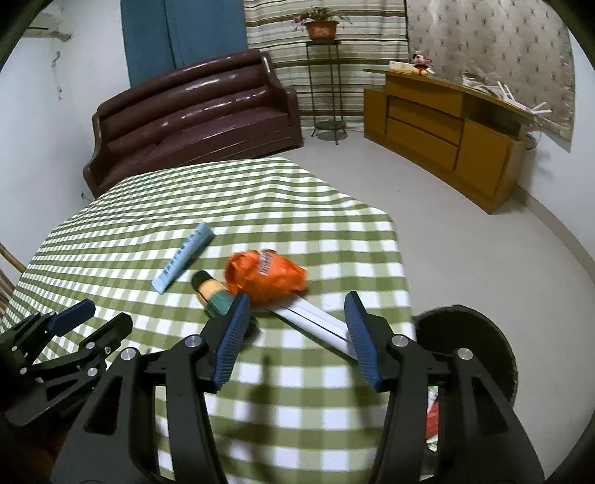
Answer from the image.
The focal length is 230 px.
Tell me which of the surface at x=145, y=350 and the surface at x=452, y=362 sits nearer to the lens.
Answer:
The surface at x=452, y=362
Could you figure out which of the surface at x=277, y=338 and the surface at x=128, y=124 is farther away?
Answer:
The surface at x=128, y=124
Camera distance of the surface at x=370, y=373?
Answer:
7.0 centimeters
